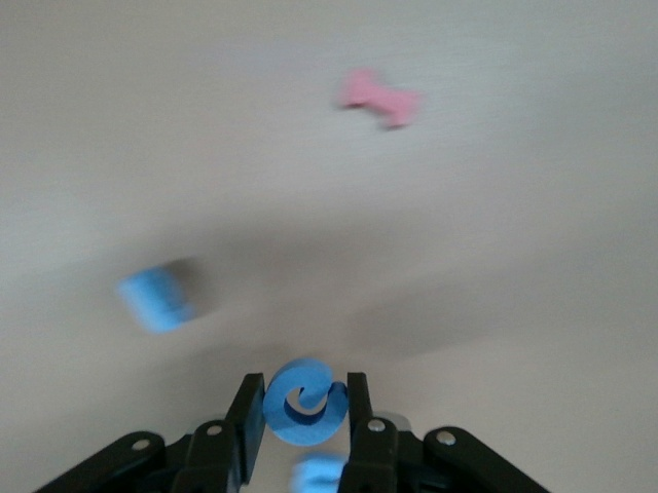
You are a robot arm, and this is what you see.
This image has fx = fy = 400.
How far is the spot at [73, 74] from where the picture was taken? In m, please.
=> Approximately 0.180 metres
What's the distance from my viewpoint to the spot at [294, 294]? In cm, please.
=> Approximately 19.9 centimetres
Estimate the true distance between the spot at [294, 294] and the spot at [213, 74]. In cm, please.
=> Approximately 11.0 centimetres
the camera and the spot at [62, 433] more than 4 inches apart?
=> Yes
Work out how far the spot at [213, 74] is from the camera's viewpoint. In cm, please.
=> Approximately 18.0 centimetres
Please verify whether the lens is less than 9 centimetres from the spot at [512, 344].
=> No
